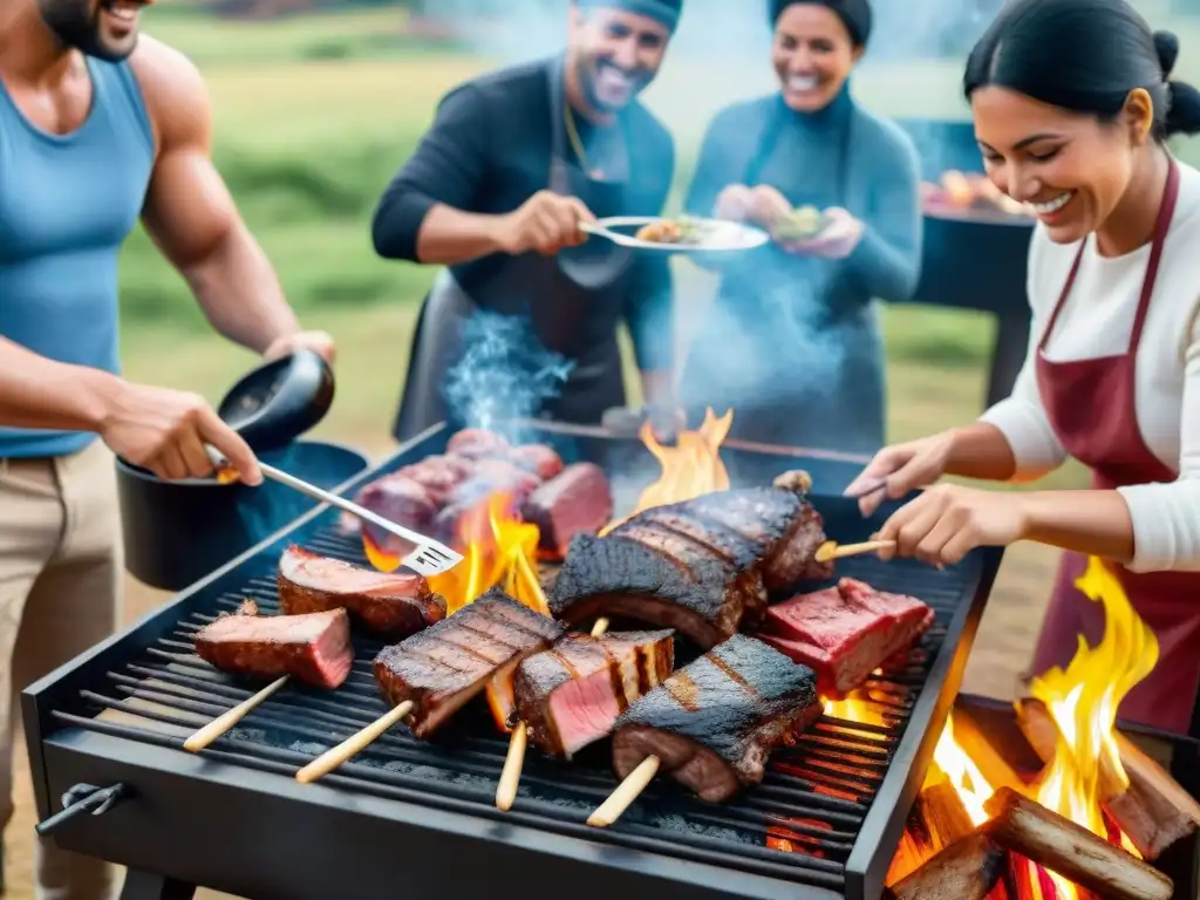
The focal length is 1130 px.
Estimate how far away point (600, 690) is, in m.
2.44
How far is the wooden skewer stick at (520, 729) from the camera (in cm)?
225.8
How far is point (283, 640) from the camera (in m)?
2.64
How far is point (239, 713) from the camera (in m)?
2.42
